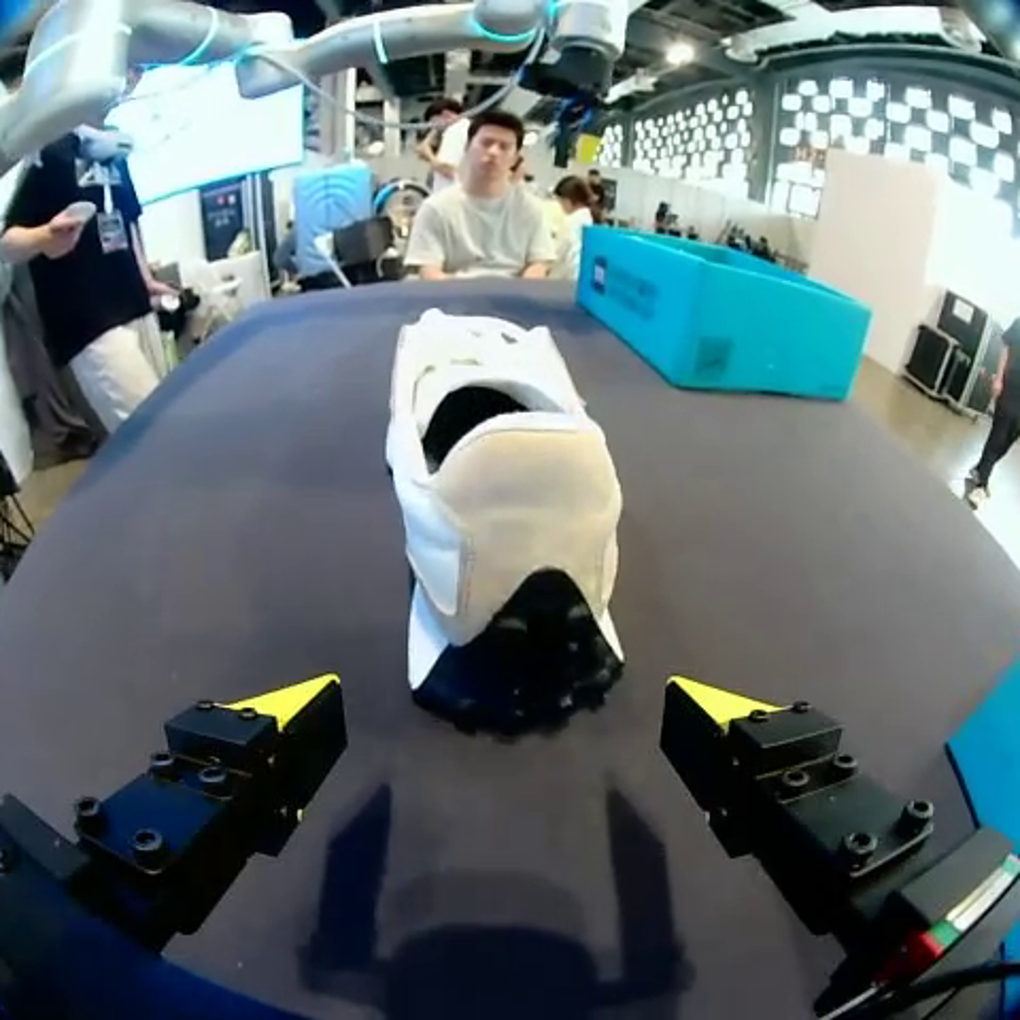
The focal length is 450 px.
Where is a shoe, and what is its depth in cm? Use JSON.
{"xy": [498, 455], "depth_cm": 11.9}
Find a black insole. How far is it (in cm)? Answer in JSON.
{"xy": [460, 404], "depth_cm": 18.5}
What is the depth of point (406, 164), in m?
3.73
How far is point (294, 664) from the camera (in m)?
0.19
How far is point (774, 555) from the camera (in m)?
0.25
